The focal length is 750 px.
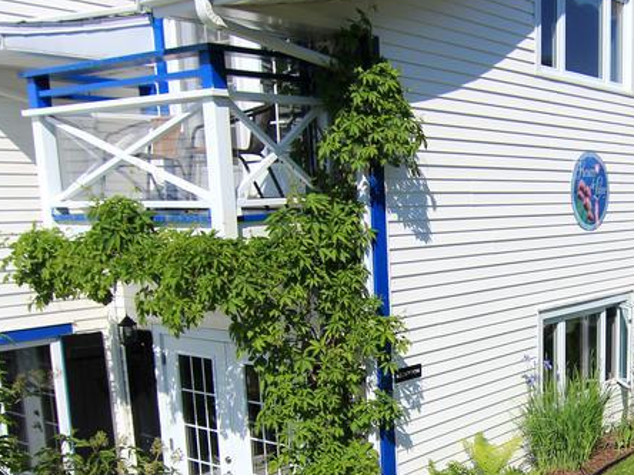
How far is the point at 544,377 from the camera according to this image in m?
7.65

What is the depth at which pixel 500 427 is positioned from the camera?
278 inches

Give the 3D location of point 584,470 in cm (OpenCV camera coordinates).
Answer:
(280, 244, 738)

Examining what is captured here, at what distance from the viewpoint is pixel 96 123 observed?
759cm

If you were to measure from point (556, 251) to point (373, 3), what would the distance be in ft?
11.0

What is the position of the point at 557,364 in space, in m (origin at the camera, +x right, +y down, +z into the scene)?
(2.66, 1.40, 7.90)

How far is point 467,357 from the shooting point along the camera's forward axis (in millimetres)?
6653

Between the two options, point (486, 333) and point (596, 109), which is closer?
point (486, 333)

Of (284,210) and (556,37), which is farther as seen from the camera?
(556,37)

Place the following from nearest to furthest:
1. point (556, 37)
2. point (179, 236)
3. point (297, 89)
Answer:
point (179, 236) → point (297, 89) → point (556, 37)

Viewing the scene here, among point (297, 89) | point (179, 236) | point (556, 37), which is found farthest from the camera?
point (556, 37)

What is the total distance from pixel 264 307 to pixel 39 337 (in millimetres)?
3421

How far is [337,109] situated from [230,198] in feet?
3.71

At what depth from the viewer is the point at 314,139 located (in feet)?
20.6

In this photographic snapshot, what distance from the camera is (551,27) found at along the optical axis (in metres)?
7.74

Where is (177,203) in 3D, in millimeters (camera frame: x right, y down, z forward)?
(-955, -233, 5605)

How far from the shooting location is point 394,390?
5.96 metres

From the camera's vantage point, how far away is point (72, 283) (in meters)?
5.87

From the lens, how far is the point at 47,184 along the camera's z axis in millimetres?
6751

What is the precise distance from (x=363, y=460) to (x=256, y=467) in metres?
1.21

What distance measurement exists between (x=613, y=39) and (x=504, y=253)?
3611mm

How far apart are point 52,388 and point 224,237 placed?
3791mm
